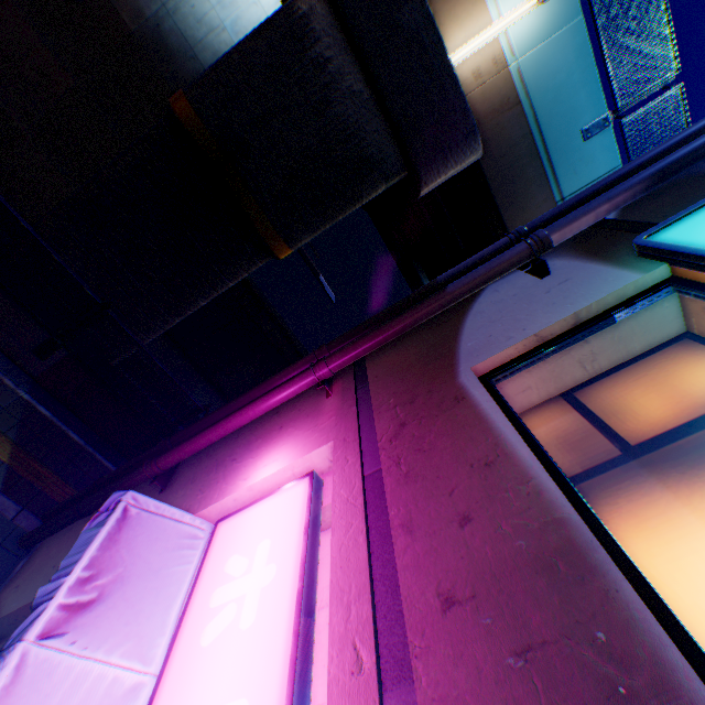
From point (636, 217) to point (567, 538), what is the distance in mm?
3352

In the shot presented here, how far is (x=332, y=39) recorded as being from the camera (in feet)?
19.2

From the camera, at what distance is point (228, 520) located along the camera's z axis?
3.27 metres

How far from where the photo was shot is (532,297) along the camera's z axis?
3291 millimetres

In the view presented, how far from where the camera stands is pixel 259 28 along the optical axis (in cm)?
588

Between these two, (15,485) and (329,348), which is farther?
(15,485)

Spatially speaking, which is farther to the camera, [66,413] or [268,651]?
[66,413]

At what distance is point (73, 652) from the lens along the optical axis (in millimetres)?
2346

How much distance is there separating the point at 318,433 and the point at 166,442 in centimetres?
254

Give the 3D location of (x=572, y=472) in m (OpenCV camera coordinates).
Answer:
(1.52, 0.83, 2.44)

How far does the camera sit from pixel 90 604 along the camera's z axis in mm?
2691

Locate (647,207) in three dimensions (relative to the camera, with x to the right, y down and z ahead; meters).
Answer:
(2.89, -1.42, 3.45)

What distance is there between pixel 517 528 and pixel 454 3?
27.9ft

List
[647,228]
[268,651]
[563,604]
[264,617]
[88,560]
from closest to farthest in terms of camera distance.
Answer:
1. [563,604]
2. [268,651]
3. [264,617]
4. [88,560]
5. [647,228]

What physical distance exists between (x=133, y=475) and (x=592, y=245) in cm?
582

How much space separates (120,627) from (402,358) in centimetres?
322

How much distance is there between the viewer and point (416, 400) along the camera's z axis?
3.01 meters

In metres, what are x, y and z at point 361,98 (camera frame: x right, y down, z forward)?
(0.16, -4.47, 6.20)

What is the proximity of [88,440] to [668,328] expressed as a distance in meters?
8.90

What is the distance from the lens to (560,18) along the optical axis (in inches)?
252

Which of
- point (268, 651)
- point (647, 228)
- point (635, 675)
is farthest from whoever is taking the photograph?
point (647, 228)

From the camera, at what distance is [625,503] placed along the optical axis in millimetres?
2113

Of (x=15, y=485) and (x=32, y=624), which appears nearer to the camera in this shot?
(x=32, y=624)
